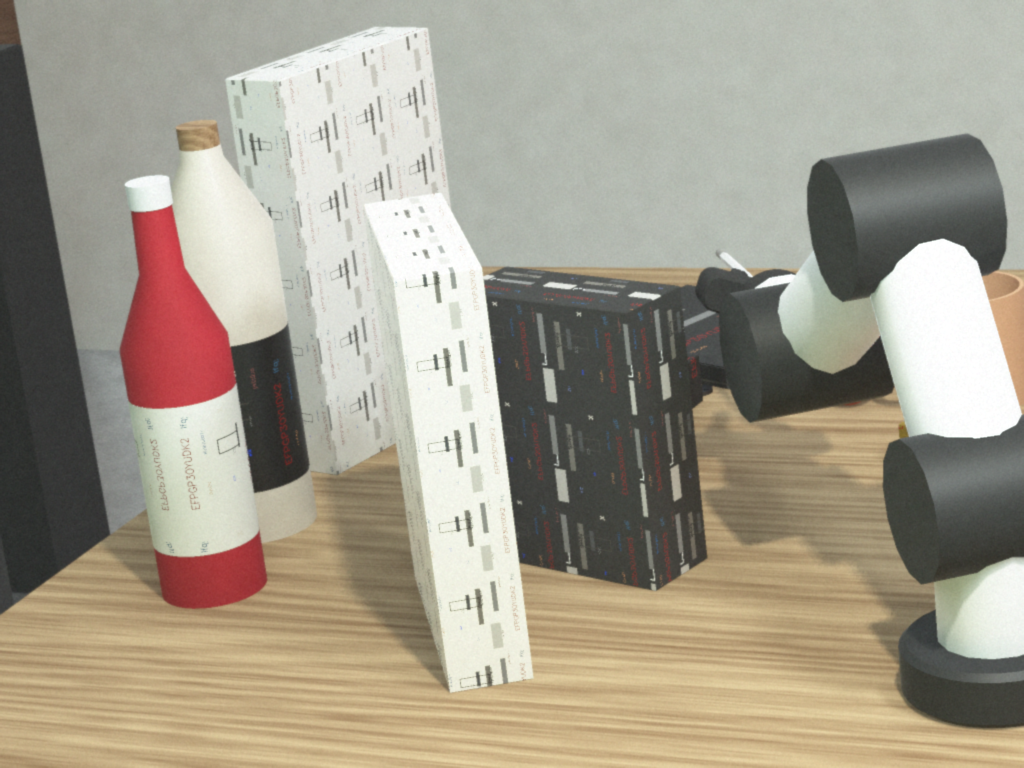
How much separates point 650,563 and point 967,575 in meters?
0.298

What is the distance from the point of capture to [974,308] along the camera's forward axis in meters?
1.489

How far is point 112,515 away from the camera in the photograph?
4.354 m

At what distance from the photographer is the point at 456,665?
160.3 centimetres

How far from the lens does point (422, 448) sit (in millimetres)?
1557

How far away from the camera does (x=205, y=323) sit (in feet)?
5.721

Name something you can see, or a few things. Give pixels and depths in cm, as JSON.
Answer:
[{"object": "bottle", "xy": [186, 421], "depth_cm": 174.4}]

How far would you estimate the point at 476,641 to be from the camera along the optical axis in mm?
1600

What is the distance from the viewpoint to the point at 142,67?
5020 millimetres

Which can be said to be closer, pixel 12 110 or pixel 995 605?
pixel 995 605

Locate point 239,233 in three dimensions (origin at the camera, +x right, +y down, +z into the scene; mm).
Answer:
(-196, -108, 1828)

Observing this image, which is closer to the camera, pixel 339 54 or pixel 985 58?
pixel 339 54

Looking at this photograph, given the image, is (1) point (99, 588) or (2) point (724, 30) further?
(2) point (724, 30)

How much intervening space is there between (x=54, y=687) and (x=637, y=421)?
42.6cm

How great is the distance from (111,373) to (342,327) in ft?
10.528

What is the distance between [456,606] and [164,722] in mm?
203

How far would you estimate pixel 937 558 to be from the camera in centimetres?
144.8

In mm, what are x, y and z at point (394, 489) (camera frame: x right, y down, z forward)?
(-91, 82, 1969)
